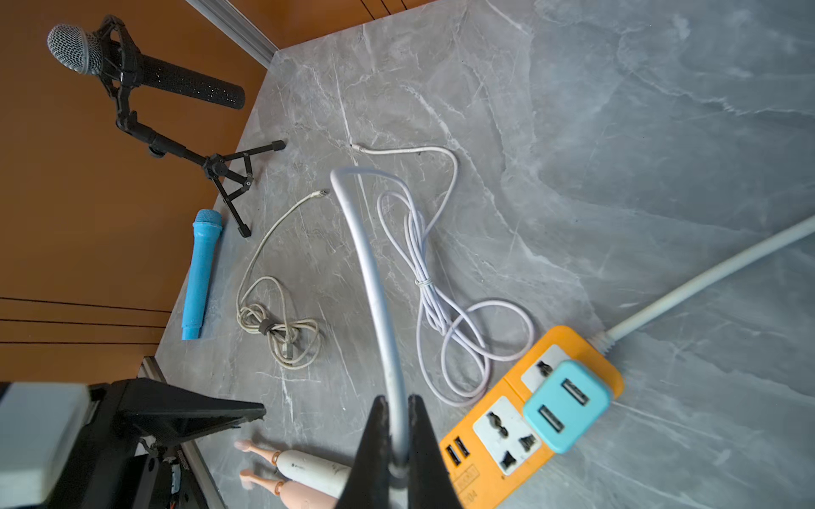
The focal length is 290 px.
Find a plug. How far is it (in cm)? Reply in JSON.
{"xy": [570, 400], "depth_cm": 14.7}
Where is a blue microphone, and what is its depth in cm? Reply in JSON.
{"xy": [207, 227], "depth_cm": 55.6}
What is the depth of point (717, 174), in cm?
19.3
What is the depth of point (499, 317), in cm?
24.8
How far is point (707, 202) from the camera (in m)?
0.193
